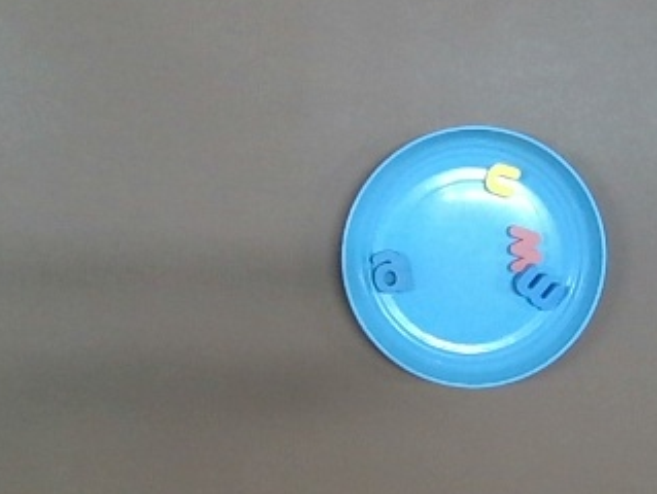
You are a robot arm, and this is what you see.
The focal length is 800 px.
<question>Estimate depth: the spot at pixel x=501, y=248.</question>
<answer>~0.603 meters.</answer>
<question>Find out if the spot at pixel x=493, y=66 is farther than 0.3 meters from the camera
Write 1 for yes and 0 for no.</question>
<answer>1</answer>
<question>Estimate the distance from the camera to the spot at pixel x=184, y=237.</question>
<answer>~0.635 meters.</answer>
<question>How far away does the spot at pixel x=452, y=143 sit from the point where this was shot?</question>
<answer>~0.589 meters.</answer>
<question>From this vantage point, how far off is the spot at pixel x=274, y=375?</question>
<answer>~0.637 meters.</answer>
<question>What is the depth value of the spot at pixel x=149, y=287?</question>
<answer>~0.642 meters.</answer>
